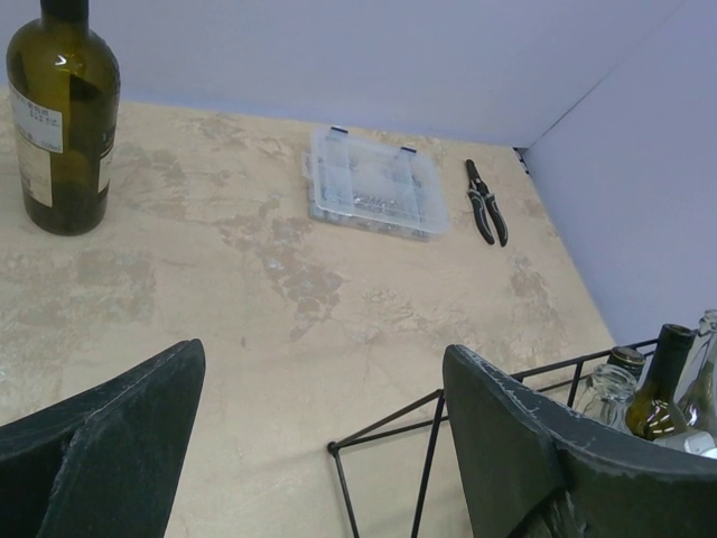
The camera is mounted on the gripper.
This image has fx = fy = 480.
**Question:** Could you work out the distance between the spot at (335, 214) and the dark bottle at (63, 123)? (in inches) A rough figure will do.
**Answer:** Close to 14 in.

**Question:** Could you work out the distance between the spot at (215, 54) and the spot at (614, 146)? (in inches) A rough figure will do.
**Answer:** Close to 27 in.

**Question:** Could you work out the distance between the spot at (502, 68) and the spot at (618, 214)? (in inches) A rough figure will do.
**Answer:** Close to 13 in.

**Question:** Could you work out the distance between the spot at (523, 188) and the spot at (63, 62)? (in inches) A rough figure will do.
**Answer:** Close to 31 in.

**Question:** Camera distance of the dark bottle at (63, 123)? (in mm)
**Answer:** 356 mm from the camera.

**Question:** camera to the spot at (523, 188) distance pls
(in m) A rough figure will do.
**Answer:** 0.92 m, roughly.

